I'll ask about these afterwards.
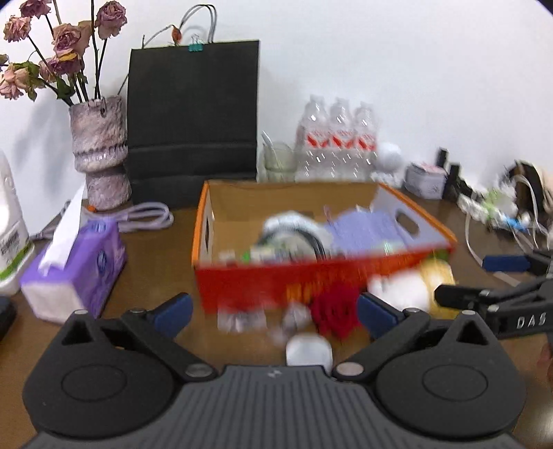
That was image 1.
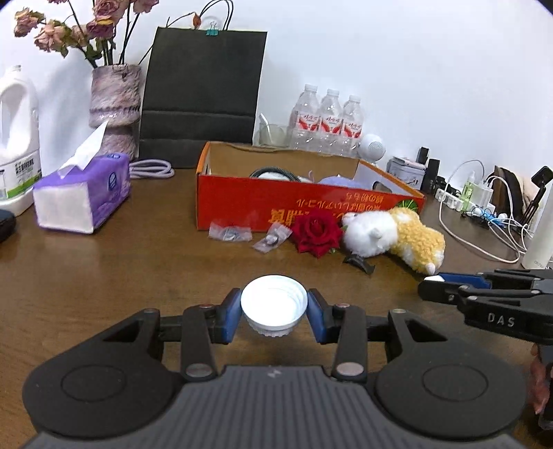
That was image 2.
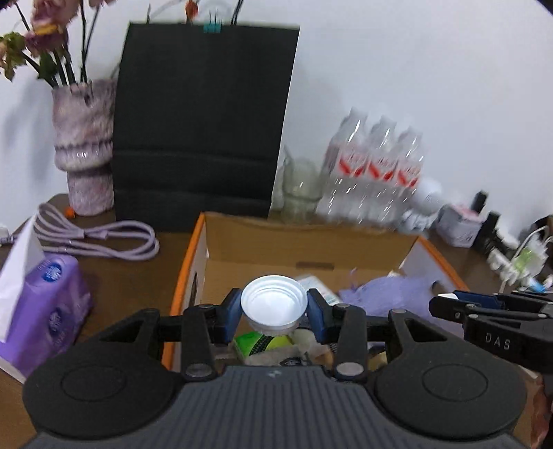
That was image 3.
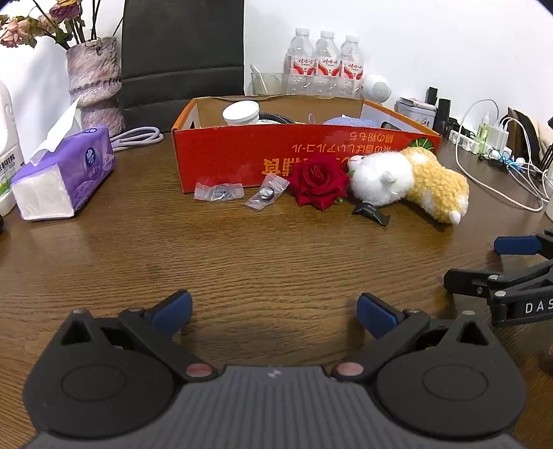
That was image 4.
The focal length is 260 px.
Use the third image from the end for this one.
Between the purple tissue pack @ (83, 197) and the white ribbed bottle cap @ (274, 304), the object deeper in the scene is the purple tissue pack.
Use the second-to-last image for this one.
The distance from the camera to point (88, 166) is 0.330 meters.
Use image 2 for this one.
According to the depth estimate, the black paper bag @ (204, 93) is 0.478 meters from the camera.
